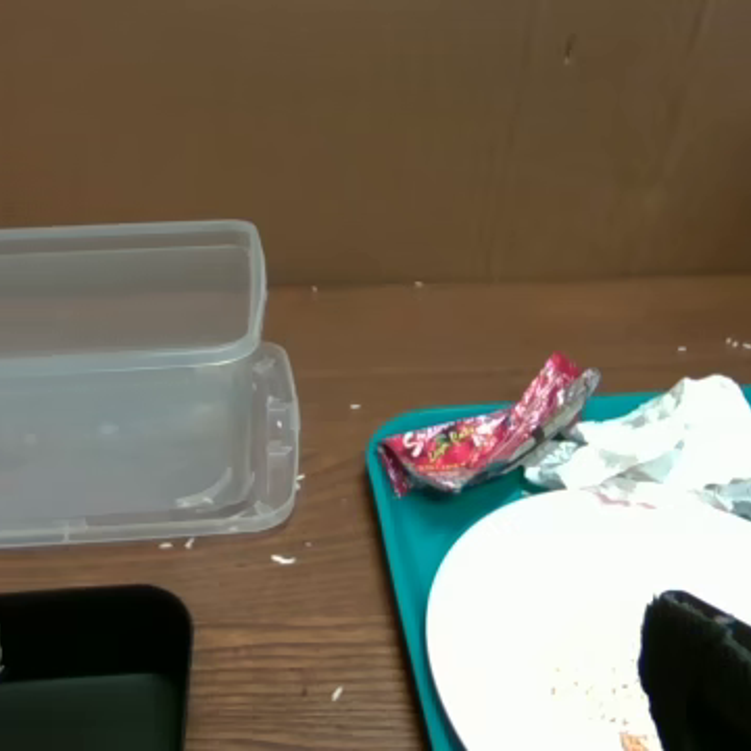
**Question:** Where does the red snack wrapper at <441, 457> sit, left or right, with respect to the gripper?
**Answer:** right

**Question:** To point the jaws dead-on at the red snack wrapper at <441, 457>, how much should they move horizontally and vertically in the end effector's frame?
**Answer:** right 0.065 m / down 0.127 m

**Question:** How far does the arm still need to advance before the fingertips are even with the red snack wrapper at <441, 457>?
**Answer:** 0.238 m

